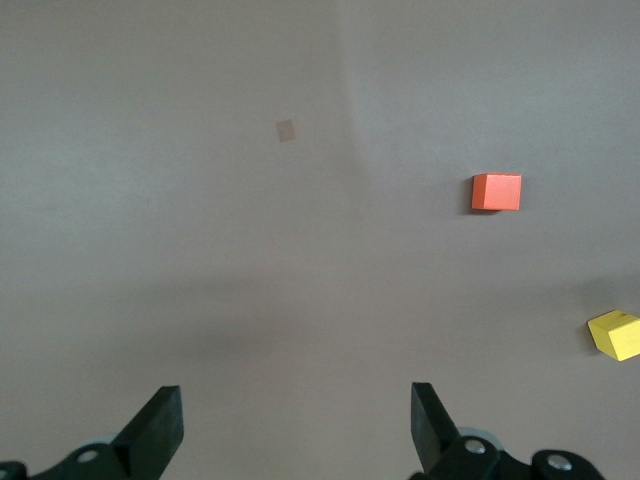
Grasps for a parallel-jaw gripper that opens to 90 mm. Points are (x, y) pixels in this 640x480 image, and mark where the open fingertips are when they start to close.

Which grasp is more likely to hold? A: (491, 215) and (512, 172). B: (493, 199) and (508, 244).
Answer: A

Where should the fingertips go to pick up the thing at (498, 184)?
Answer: [[477, 215], [511, 172]]

